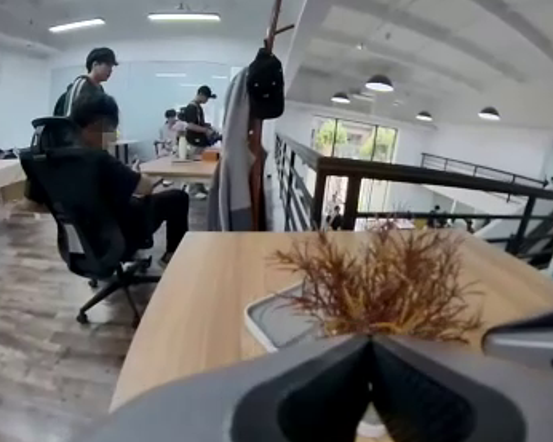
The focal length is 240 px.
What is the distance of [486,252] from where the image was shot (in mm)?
701

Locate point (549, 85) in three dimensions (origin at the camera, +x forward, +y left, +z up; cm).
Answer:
(283.8, -615.6, 344.0)

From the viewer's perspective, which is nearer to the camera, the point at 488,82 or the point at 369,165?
the point at 369,165

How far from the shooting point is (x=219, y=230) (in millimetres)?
1177

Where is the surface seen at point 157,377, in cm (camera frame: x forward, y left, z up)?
(34.8, 19.9, -23.7)

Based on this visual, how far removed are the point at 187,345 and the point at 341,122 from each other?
6.70m

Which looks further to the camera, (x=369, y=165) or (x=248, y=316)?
(x=369, y=165)

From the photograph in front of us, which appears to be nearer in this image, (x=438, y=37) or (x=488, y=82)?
(x=438, y=37)

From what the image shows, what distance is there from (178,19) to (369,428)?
6090mm

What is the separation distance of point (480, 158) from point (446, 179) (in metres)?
6.04

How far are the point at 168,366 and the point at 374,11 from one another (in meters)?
5.36

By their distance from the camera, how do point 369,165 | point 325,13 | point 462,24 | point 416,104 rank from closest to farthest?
point 369,165 → point 325,13 → point 462,24 → point 416,104

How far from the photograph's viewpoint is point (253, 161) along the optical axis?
113.6cm

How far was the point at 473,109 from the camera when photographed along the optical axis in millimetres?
4631

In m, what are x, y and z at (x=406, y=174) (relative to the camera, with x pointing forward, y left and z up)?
(0.974, -0.582, 0.218)

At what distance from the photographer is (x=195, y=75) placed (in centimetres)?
483.1

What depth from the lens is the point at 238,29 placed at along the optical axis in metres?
4.20

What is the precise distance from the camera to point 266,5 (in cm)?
380.7

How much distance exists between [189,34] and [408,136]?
5916mm

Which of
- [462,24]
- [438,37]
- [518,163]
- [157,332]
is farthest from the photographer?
[518,163]

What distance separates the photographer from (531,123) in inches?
134.39

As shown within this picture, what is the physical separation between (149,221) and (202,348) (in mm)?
1266

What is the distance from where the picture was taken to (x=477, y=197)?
454.2 centimetres
